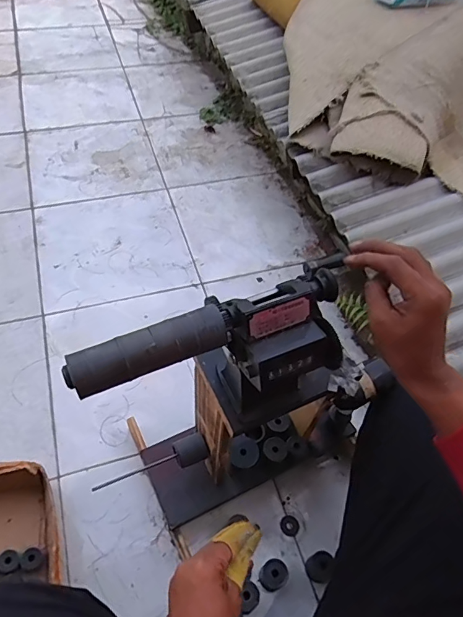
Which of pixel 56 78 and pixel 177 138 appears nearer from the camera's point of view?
pixel 177 138

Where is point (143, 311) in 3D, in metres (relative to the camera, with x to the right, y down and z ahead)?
(-0.218, 0.007, 1.111)

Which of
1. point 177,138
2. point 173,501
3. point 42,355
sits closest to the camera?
point 173,501

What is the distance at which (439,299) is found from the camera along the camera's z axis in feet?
1.401

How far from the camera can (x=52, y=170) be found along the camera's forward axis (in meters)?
1.411

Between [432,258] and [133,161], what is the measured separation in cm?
97.7

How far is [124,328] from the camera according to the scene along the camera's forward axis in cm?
108.0

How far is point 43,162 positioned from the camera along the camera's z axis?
1.428 meters

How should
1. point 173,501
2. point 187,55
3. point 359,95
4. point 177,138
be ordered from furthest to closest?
1. point 187,55
2. point 177,138
3. point 359,95
4. point 173,501

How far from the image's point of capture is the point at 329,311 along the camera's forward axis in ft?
3.696

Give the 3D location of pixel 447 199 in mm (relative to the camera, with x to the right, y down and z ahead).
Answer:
(522, -262, 1074)

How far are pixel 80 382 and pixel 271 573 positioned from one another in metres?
0.580

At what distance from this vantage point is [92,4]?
2.188 metres

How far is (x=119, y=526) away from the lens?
0.826 meters

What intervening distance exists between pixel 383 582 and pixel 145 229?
1026mm

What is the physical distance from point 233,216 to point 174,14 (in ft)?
4.454

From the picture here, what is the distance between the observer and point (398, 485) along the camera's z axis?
0.579 meters

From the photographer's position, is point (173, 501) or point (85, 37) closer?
point (173, 501)

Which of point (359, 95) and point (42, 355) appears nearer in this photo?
point (42, 355)

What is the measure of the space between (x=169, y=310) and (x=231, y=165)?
0.628 m

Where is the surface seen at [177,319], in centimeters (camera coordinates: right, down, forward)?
(-5.1, 1.0, 41.9)

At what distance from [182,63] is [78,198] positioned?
92.4 cm

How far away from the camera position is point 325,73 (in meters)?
1.253
